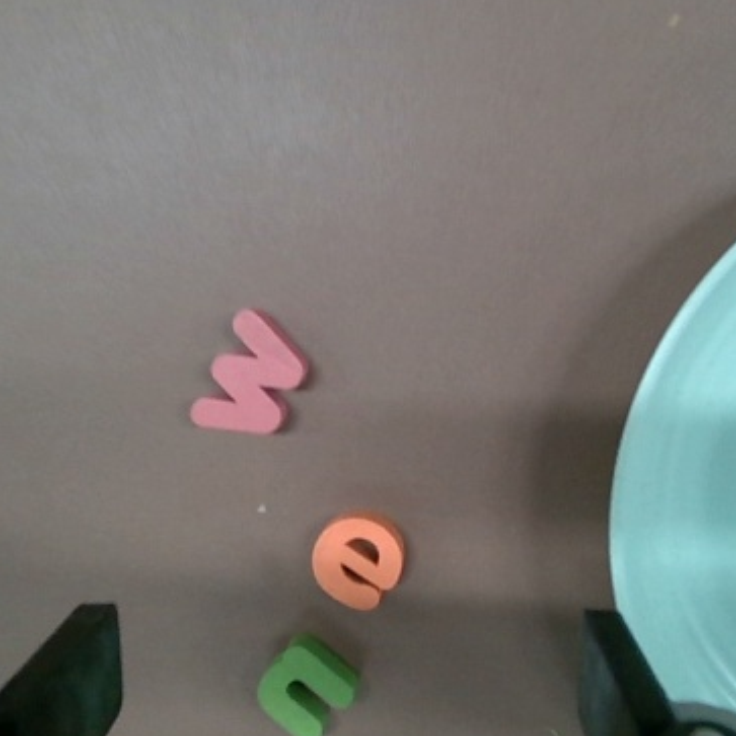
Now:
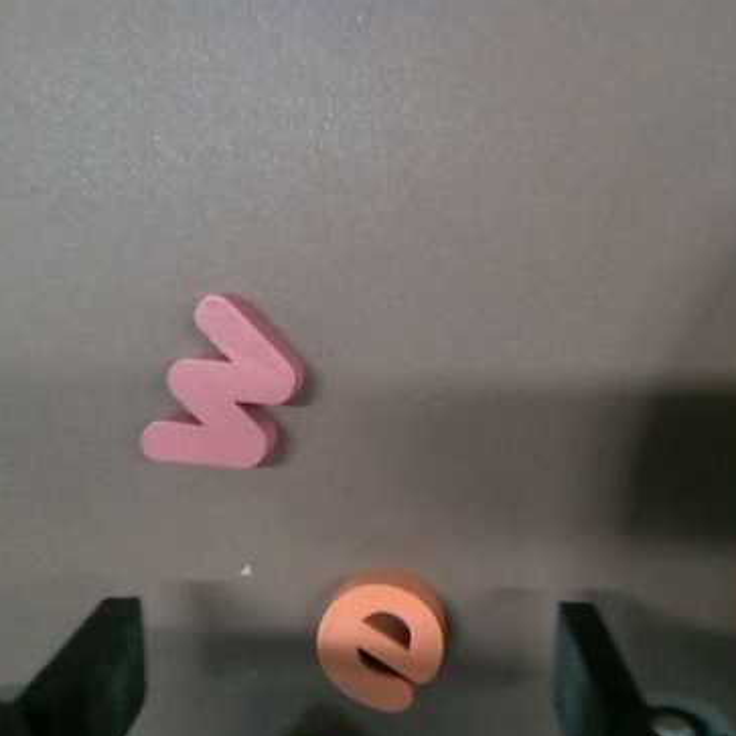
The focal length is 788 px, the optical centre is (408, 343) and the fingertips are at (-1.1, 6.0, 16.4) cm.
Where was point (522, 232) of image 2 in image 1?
[465, 272]
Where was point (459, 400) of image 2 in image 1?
[418, 390]
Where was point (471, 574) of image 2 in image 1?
[424, 514]
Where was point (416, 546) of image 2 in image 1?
[385, 492]
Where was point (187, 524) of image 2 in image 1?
[220, 474]
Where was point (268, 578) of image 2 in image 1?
[277, 514]
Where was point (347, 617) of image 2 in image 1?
[334, 541]
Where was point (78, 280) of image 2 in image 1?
[145, 294]
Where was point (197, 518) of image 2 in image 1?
[228, 469]
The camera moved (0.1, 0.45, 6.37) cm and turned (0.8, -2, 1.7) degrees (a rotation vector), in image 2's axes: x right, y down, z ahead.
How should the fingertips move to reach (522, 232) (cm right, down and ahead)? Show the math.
Same point in image 1: (465, 272)
Lens distortion: small
With the camera's turn undone = (465, 272) rotated by (-0.8, 2, -1.7) degrees = (491, 281)
Disparity in y = 281 - 232 = 49 px
Pixels from centre = 281 - 343 = -62 px
Depth = (focal length * move down - pixels from centre * move ahead) / disparity = (788 * 0.45 - (-62) * 6.37) / 49 = (354.6 - (-394.94)) / 49 = 749.54 / 49 = 15.3 cm
Right of the camera = (x - centre x) * depth / focal length = (522 - 408) * 15.3 / 788 = 2.2 cm
Down from the camera = (y - centre y) * depth / focal length = (232 - 343) * 15.3 / 788 = -2.2 cm
From the fingertips = (right, down, depth) - fingertips = (2.2, -2.2, 15.3) - (-1.1, 6.0, 16.4) = (3.3, -8.2, -1.1) cm
Would the fingertips close on that exact spot? no
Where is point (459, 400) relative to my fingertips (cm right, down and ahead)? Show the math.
Same point in image 1: (418, 390)
Lens distortion: small, but the parallax is too slight for a reliable depth
Depth by eye: about 15.7 cm
Right of the camera = (x - centre x) * depth / focal length = (459 - 408) * 15.7 / 788 = 1.0 cm
Down from the camera = (y - centre y) * depth / focal length = (400 - 343) * 15.7 / 788 = 1.1 cm
From the fingertips = (right, down, depth) - fingertips = (1.0, 1.1, 15.7) - (-1.1, 6.0, 16.4) = (2.1, -4.9, -0.7) cm
Would the fingertips close on that exact spot? no
